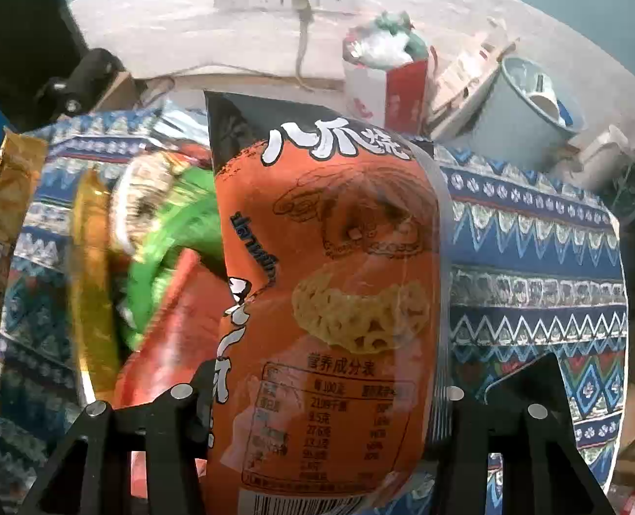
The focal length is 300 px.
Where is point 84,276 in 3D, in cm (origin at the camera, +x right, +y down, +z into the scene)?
(-15.3, 1.2, 15.4)

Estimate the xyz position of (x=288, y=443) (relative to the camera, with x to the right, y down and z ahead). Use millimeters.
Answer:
(-7, 43, 60)

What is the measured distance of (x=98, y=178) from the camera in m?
0.18

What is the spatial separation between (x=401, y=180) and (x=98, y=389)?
193 mm

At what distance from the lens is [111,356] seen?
0.15 meters

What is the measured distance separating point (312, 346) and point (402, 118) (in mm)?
631

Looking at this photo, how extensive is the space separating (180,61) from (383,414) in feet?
3.23

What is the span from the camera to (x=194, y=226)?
0.15 m

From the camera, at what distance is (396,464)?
0.06m

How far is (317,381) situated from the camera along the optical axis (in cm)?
6.5

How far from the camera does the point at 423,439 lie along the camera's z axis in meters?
0.07

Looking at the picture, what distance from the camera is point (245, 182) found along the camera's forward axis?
7.8 cm

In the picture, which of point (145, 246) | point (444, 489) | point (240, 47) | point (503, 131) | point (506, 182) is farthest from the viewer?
point (240, 47)

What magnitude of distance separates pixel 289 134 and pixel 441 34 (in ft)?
2.38

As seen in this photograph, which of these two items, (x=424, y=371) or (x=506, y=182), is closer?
(x=424, y=371)

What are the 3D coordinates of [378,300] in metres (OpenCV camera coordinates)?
(0.015, 0.010, 0.071)

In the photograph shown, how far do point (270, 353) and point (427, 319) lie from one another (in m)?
0.04

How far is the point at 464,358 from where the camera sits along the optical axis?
0.617 ft

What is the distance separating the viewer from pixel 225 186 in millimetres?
81

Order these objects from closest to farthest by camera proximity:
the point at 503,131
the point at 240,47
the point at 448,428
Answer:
the point at 448,428 → the point at 503,131 → the point at 240,47

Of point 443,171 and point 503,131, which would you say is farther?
point 503,131

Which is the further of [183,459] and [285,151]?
[285,151]

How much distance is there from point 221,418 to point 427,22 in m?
0.78
